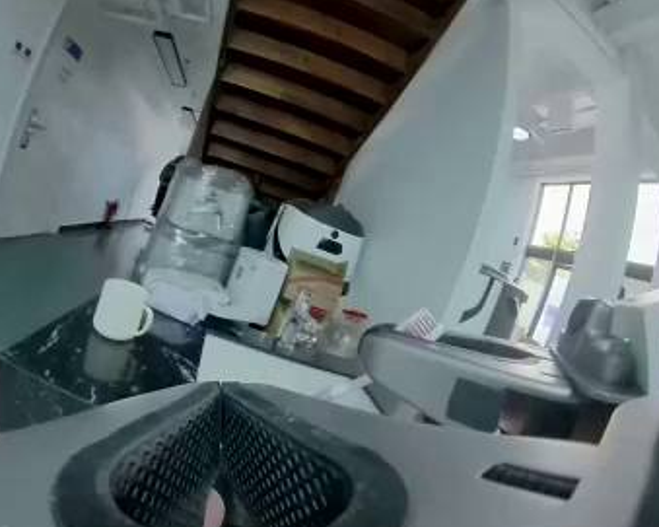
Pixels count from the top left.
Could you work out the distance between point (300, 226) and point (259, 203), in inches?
roughly 33.6 inches

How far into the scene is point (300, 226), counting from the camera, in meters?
roughly 1.847 meters

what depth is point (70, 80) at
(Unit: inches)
roughly 63.6 inches

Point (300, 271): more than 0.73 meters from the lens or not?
yes

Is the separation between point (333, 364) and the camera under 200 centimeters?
yes

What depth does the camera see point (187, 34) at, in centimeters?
roughly 239.9 centimeters

